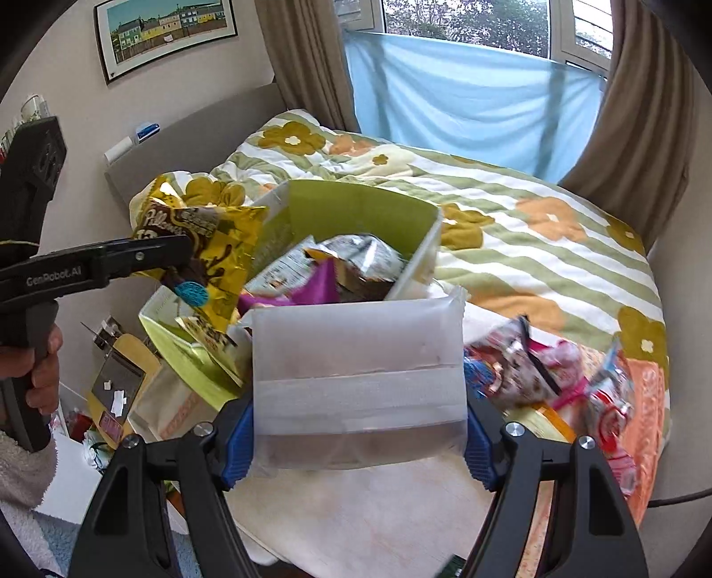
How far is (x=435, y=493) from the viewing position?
21.8 centimetres

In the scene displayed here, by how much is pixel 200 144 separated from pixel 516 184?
1.323 metres

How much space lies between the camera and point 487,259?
0.622 metres

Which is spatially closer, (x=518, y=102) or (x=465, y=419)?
(x=465, y=419)

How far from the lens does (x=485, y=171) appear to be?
2.908 ft

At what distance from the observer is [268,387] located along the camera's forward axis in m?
0.094

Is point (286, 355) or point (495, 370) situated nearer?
point (286, 355)

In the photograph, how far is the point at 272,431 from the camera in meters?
0.088

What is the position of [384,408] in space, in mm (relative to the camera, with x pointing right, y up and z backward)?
(10, -38, -91)

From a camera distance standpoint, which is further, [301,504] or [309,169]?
[309,169]

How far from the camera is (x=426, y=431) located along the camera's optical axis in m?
0.090

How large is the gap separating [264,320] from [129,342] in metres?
1.092

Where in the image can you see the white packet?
[356, 378]

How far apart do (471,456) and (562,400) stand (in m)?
0.252

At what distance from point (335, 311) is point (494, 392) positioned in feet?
0.657

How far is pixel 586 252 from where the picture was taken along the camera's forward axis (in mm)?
601

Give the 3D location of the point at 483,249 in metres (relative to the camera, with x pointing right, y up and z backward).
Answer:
(0.335, 0.140, -0.653)

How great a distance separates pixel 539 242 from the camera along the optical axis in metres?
0.647
